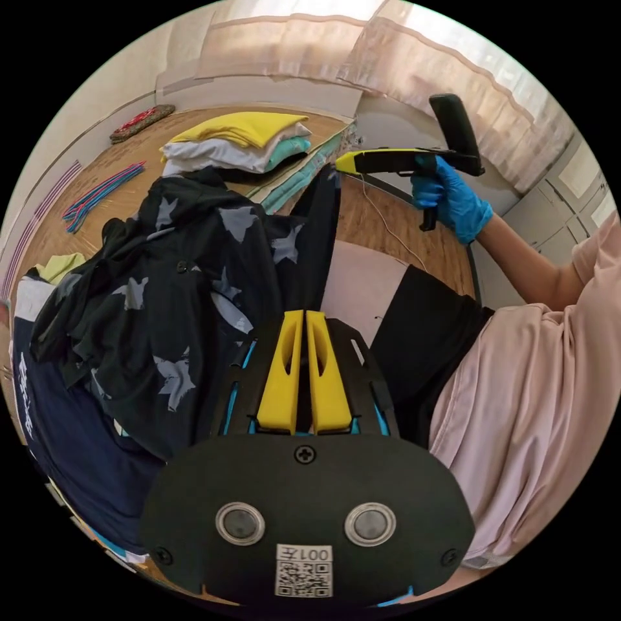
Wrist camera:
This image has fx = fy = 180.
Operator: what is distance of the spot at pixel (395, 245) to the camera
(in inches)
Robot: 45.0 in
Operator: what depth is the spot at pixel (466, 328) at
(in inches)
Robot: 6.9 in
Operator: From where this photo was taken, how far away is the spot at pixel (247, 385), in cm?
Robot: 7.2 cm
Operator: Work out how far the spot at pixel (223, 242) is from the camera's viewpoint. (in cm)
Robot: 23.7 cm
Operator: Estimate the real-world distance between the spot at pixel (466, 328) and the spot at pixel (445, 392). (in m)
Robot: 0.086 m
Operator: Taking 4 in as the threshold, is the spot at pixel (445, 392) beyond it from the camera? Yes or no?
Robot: yes
